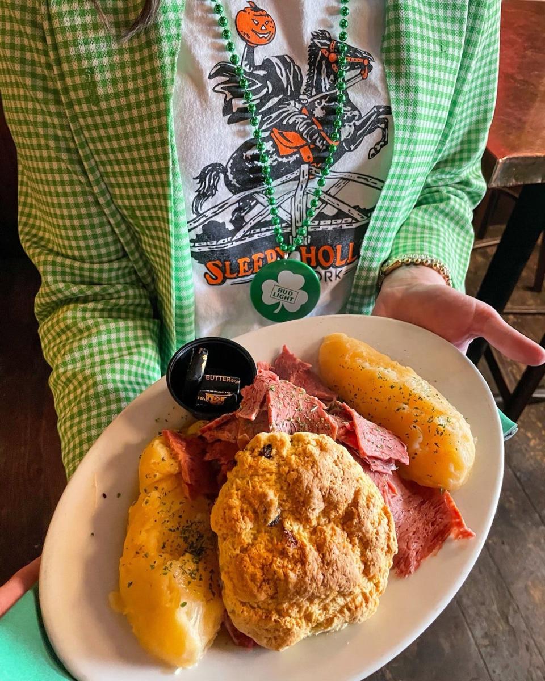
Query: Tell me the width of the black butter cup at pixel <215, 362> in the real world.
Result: 6.3 cm
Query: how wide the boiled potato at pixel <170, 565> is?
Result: 5.7 cm
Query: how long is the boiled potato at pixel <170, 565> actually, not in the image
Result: 13.5 cm
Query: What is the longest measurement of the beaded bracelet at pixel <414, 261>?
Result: 5.6 cm
